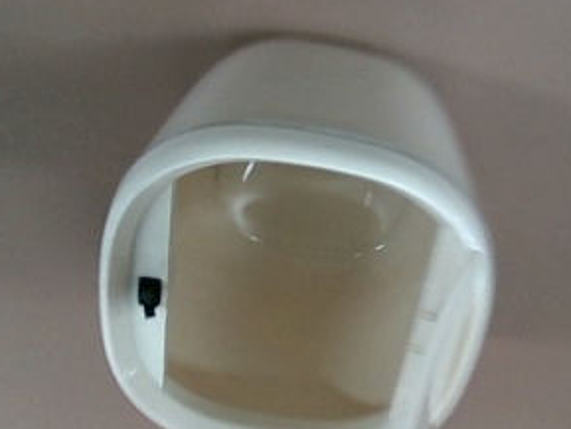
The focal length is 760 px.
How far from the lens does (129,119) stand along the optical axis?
39.0 centimetres

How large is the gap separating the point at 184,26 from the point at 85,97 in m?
0.063

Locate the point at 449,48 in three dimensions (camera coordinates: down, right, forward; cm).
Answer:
(-7.6, 7.6, 35.3)

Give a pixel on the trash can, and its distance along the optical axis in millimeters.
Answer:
(301, 139), 235 millimeters

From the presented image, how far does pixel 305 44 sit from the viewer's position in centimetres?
35.0

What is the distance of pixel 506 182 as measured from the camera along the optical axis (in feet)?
1.248

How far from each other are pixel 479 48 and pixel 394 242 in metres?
0.107

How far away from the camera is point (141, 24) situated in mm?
366

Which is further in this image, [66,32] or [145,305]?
[66,32]

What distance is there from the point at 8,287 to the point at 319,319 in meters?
0.178

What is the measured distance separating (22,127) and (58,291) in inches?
3.88

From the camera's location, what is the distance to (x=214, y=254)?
1.331ft

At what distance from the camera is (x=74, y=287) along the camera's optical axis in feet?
1.454

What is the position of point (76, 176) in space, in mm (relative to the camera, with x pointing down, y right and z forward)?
(-18, -107, 409)

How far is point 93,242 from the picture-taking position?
0.427 meters

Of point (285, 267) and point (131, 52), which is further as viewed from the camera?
point (285, 267)

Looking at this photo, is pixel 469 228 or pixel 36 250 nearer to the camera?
pixel 469 228

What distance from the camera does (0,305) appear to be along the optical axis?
17.90 inches
